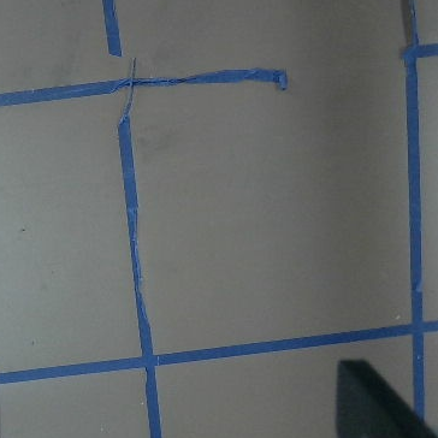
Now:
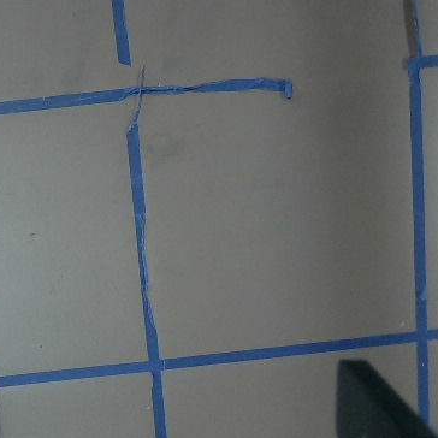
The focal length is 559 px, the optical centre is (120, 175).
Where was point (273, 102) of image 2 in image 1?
[268, 93]
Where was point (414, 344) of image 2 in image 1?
[410, 337]
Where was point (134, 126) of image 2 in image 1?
[125, 119]
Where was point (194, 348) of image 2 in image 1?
[188, 343]
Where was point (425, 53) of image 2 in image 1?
[422, 42]
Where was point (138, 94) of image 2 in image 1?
[130, 86]
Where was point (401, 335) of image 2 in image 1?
[397, 327]
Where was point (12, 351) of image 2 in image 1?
[3, 349]
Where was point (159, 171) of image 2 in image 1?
[151, 164]
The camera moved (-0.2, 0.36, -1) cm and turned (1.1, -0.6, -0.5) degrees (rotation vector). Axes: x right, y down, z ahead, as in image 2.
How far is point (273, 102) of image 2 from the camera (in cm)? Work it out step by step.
In image 1: (268, 93)
Lens distortion: small
Corrected for the turn = (268, 93) rotated by (-1.1, 0.6, 0.5) degrees = (275, 105)
Shift in y = 105 − 102 = 3 px, too small to triangulate
Depth by eye ≈ 46.2 cm
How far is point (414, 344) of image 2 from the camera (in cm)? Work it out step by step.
In image 1: (410, 337)
Lens distortion: small
Corrected for the turn = (410, 337) rotated by (-1.1, 0.6, 0.5) degrees = (418, 352)
Shift in y = 352 − 344 = 8 px, too small to triangulate
Depth by eye ≈ 49.2 cm
